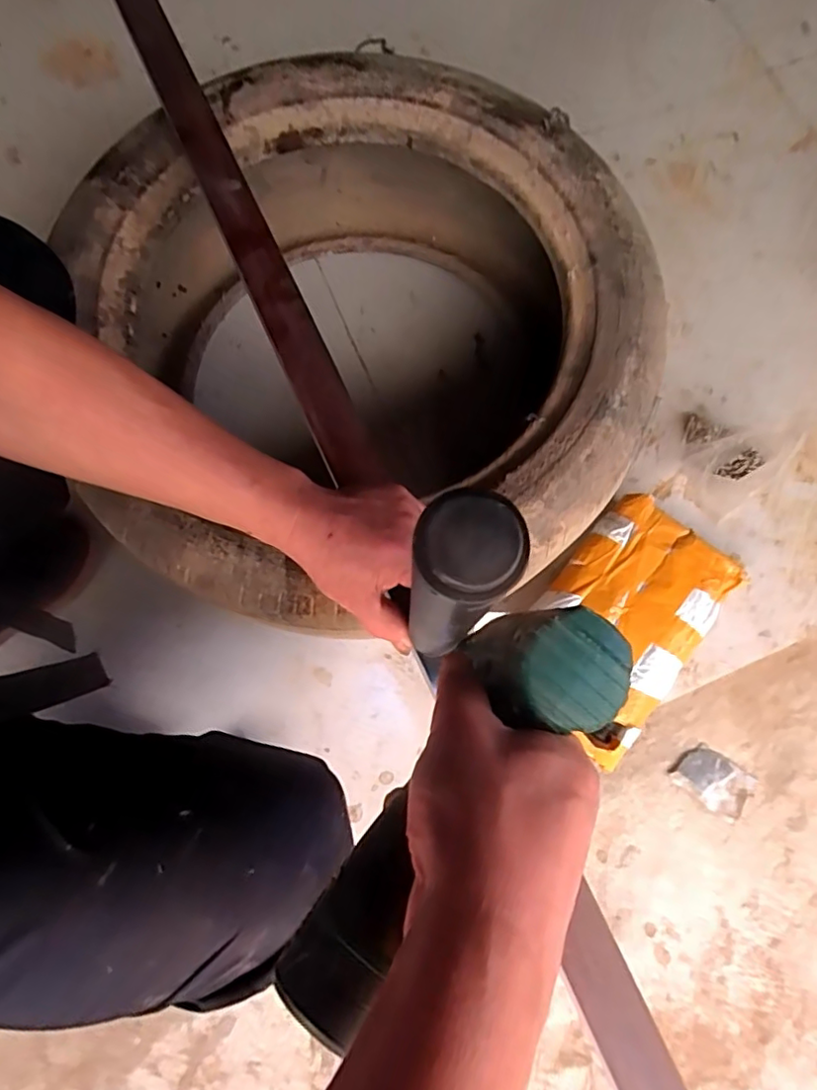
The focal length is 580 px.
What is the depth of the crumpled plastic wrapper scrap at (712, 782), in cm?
75.8
